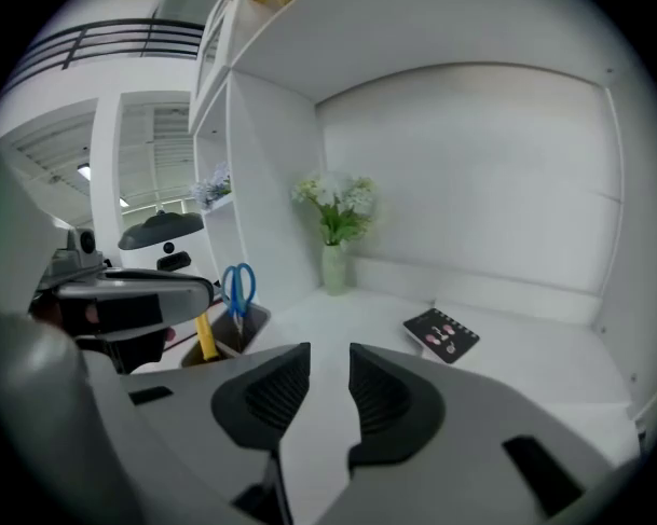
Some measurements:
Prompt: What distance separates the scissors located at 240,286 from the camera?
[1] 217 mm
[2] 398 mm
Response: 1

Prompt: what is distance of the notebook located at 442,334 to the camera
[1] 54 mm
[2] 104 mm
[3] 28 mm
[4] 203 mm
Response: 4

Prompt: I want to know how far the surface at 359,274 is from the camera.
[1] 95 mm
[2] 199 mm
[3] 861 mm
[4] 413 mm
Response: 4

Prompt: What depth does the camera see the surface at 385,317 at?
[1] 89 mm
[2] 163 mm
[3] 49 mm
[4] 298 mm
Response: 4

